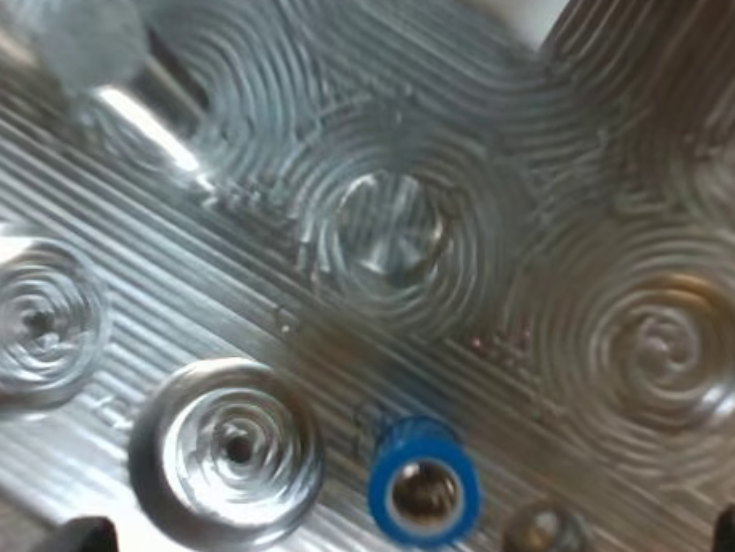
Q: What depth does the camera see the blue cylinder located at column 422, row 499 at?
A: 0.154 meters, roughly.
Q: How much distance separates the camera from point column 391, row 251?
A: 0.195 meters or so.
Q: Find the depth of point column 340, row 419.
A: It's about 0.195 meters away.
